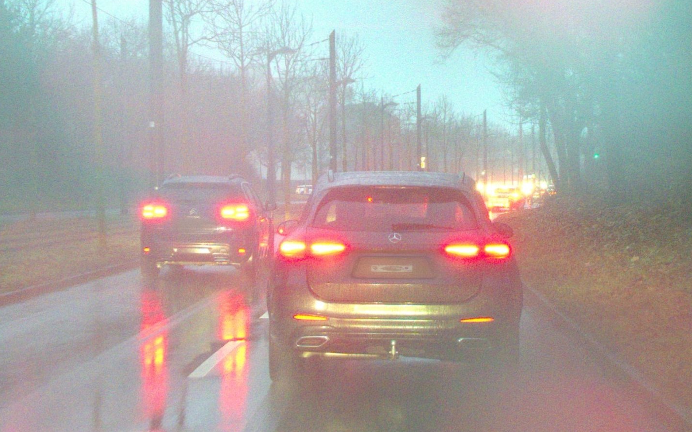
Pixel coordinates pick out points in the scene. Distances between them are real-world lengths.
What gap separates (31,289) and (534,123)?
38.3 ft

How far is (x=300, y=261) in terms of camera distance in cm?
1134

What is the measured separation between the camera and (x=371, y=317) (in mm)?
11244

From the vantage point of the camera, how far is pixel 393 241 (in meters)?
11.3

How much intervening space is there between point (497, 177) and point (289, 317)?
1.70 meters

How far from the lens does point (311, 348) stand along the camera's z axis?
11.3 metres

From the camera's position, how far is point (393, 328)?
11.2m

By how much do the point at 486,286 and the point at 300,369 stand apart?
1.37 m

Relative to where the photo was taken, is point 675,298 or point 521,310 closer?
point 521,310

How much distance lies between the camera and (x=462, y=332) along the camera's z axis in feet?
36.8

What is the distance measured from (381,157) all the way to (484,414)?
186 cm

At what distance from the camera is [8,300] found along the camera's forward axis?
65.3 ft

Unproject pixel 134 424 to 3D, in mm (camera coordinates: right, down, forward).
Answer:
(-1412, 1382, 11141)

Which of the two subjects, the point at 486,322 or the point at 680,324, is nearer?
the point at 486,322

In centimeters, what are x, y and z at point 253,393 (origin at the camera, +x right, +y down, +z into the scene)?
(-62, 119, 1124)

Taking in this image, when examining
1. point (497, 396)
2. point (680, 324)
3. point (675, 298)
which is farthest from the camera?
point (675, 298)

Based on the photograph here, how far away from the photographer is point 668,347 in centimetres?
1348

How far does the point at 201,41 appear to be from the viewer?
141ft

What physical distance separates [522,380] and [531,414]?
24 cm

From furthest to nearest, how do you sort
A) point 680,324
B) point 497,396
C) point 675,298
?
point 675,298, point 680,324, point 497,396

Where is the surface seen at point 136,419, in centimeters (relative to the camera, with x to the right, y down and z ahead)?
(-140, 135, 1113)

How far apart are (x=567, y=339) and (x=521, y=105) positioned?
160cm

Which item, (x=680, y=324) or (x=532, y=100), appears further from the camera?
(x=680, y=324)
